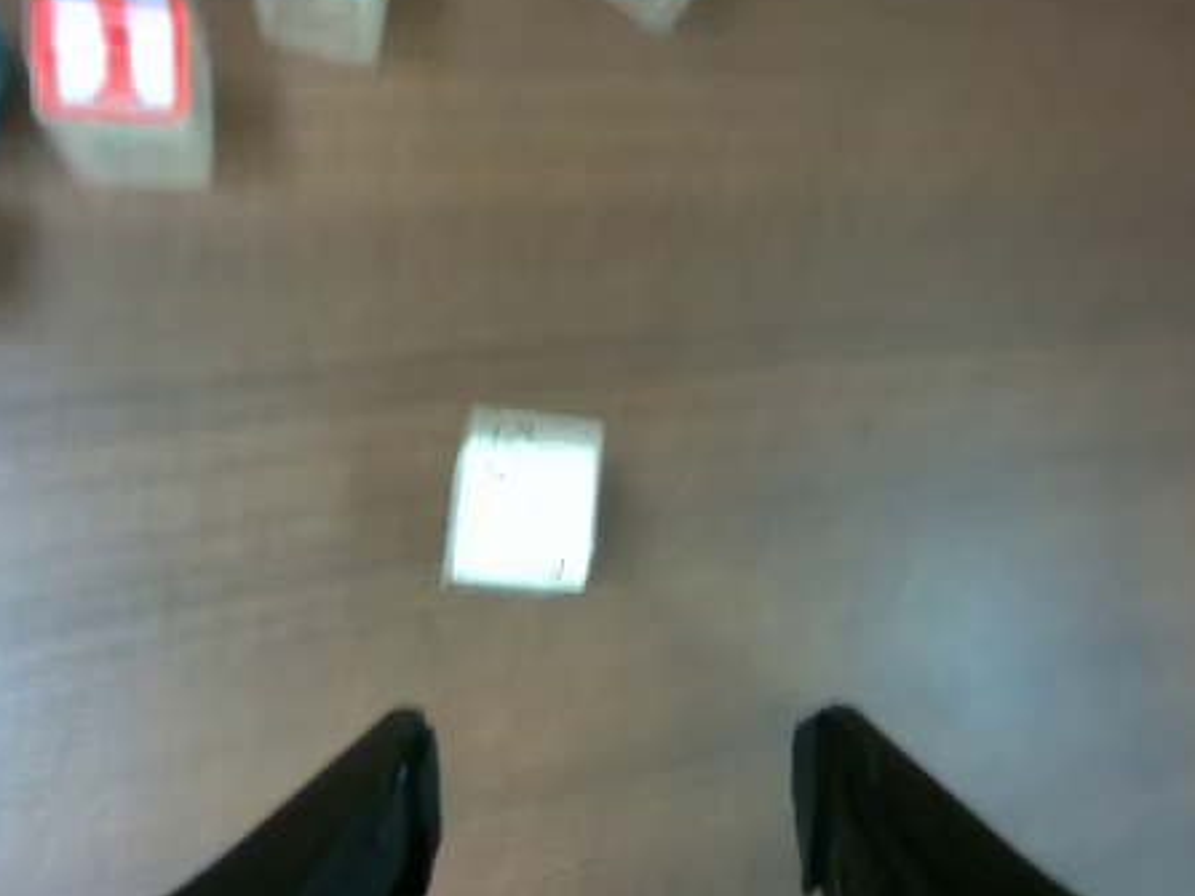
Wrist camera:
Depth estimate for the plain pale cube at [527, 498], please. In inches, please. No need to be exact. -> About 8 in from the camera.
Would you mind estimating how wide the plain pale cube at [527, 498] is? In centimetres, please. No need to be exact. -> Around 3 cm, I'd say.
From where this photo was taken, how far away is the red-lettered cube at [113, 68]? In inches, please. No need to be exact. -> Approximately 7 in.
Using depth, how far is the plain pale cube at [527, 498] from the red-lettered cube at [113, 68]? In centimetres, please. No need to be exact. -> I'd say 13 cm.
